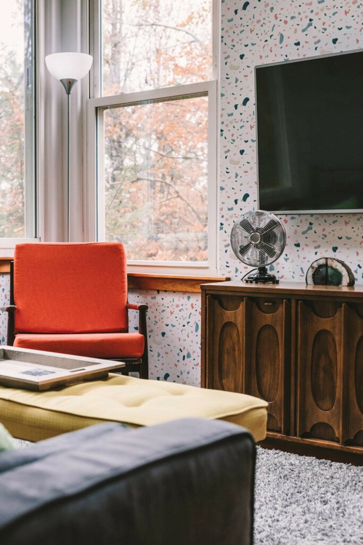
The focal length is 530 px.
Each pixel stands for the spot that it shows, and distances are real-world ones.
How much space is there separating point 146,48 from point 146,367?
2.07 m

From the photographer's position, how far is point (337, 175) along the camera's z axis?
8.64 ft

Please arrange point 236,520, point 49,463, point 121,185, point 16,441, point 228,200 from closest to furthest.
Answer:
point 49,463 < point 236,520 < point 16,441 < point 228,200 < point 121,185

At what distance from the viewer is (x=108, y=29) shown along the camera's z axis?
3.63 metres

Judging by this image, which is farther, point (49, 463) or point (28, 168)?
point (28, 168)

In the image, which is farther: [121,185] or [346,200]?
[121,185]

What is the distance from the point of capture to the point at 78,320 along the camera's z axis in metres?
3.07

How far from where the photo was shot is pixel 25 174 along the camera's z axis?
12.1 ft

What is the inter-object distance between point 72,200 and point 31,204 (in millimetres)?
286

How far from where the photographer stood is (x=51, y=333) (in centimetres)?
304

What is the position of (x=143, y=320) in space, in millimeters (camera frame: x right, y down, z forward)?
(-212, 270, 2957)

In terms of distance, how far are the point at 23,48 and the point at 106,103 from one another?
701 millimetres

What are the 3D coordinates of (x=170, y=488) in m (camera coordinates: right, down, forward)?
(-0.01, 0.28, 0.69)

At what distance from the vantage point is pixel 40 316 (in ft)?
9.98

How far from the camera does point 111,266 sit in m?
3.16

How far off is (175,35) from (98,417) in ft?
9.12

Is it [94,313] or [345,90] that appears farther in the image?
[94,313]

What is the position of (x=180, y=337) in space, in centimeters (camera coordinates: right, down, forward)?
(0, 40, 326)

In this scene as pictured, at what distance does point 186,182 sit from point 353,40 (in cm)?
124

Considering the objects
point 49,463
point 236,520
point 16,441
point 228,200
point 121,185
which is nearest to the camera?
point 49,463

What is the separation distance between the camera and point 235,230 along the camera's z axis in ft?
9.11

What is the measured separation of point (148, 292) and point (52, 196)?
3.35 feet

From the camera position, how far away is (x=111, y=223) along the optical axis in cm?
367
